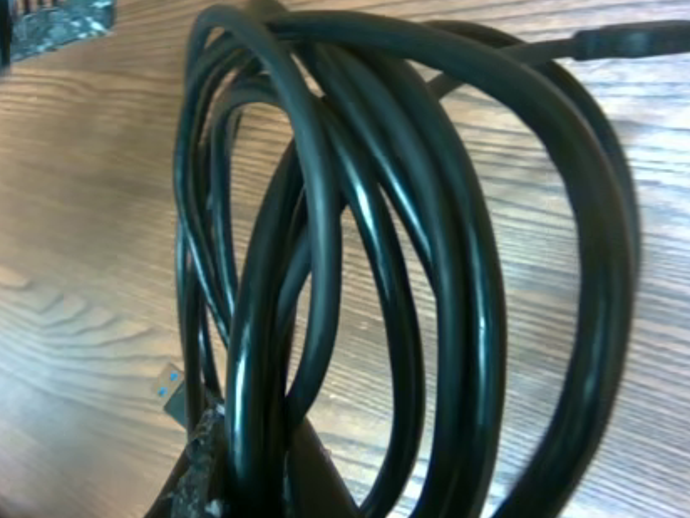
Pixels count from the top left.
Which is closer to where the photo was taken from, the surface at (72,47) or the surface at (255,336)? The closer one is the surface at (255,336).
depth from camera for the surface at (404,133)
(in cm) 8.2 cm, roughly.
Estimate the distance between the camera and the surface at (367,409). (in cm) Estimated at 28.1 cm.
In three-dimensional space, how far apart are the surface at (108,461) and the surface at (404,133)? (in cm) That's roughly 36.8 cm.
